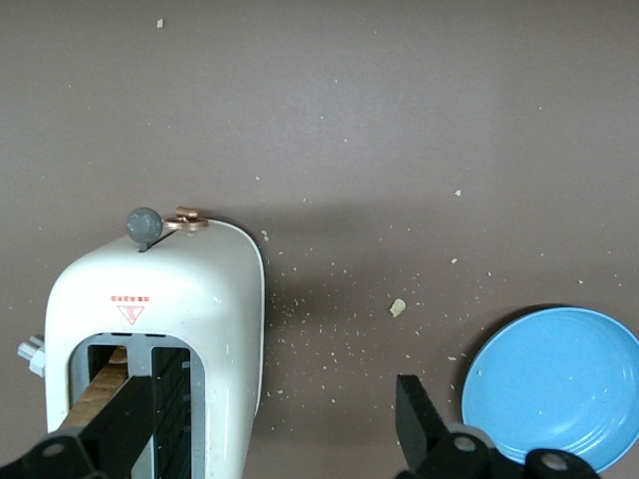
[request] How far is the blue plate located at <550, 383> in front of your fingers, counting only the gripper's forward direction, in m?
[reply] 0.267 m
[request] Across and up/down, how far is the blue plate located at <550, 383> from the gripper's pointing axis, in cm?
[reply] 27.8 cm to the right, 13.0 cm down
